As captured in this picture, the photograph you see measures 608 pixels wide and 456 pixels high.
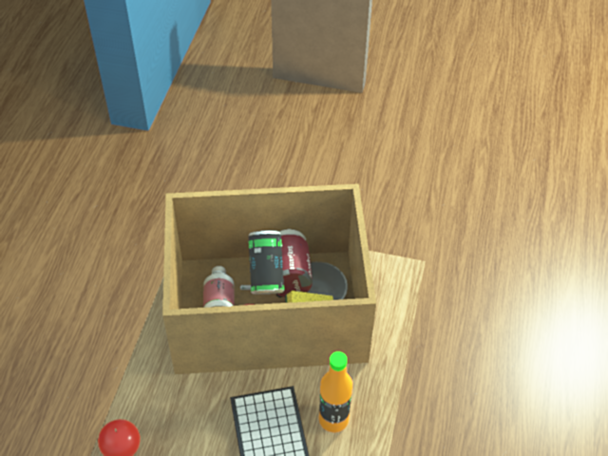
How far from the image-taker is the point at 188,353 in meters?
1.793

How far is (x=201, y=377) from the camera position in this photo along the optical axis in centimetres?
184.8

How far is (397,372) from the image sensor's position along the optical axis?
1.859 meters

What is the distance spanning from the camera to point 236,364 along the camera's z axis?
6.031 feet

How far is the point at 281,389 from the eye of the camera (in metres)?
1.817

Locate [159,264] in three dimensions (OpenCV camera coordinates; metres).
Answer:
(-0.473, 0.120, 2.956)

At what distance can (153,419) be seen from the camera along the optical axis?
1.789 meters

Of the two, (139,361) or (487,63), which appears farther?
(487,63)

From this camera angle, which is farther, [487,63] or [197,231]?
[487,63]

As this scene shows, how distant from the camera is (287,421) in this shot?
1.774m

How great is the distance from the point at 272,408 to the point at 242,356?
0.392 ft

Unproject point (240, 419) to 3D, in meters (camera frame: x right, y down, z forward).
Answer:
(-0.124, 0.375, 1.772)

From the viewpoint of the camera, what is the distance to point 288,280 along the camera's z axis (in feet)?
6.089

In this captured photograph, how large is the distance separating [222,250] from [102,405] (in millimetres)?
882

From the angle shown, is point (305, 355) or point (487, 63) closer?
point (305, 355)

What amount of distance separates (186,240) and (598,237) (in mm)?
1643

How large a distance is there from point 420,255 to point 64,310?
116.0cm
